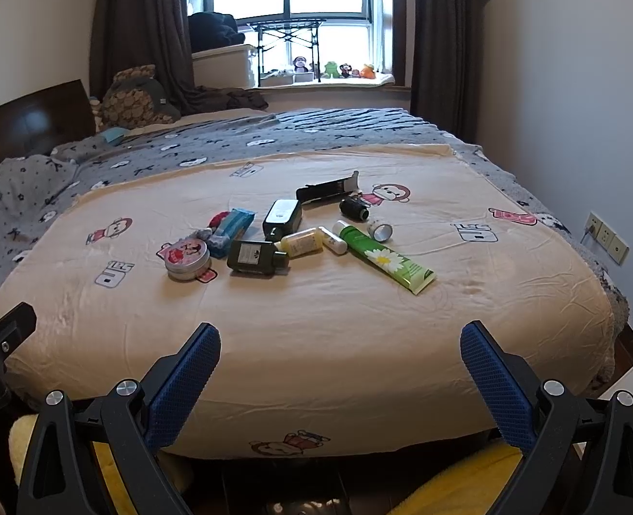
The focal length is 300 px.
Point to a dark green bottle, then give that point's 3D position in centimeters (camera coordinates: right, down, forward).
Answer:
[255, 257], at (-7.9, 0.0, 38.4)

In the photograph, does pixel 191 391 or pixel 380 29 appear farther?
pixel 380 29

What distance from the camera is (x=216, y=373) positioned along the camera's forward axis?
0.29 m

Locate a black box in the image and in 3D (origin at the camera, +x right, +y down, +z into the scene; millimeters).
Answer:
[324, 190], at (15, -124, 549)

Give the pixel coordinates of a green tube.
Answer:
[389, 259]

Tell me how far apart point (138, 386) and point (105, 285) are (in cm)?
42.6

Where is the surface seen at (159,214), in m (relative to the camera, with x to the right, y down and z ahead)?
(-0.337, -0.087, 0.574)

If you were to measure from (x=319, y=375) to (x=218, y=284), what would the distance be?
0.18m

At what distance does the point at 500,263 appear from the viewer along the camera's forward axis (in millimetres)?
365

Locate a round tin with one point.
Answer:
[187,258]

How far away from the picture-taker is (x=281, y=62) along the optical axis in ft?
6.87

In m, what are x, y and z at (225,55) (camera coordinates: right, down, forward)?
(-0.602, -1.264, 1.516)

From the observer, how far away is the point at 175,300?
1.176 ft

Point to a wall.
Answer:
[604, 94]

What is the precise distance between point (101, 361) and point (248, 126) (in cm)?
111.7

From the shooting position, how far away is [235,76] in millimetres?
1617

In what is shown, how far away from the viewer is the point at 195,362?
9.5 centimetres

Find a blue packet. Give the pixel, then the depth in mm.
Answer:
(235, 224), 449 mm

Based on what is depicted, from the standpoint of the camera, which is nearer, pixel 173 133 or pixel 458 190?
pixel 458 190

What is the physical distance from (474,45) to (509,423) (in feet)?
6.75

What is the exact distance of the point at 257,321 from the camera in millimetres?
327

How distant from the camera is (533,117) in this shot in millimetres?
1129

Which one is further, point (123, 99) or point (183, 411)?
point (123, 99)
